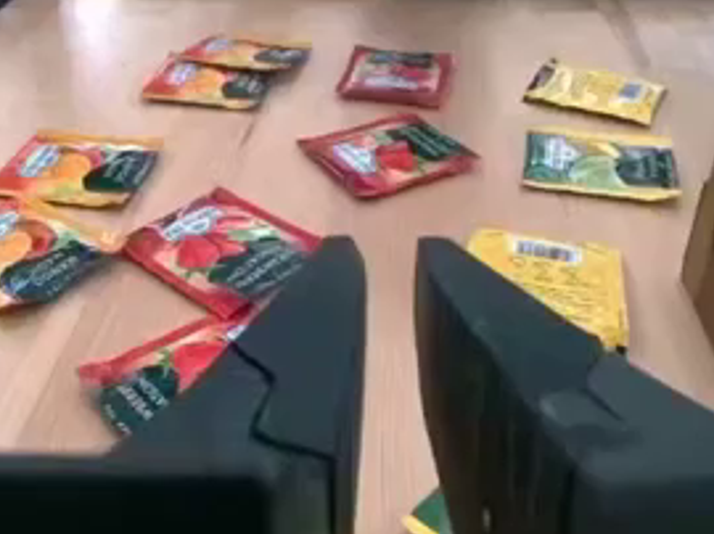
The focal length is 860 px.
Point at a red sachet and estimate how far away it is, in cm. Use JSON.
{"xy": [387, 77], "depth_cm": 54.3}
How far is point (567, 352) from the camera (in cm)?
7.6
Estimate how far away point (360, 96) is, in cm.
52.6
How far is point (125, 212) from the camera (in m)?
0.414
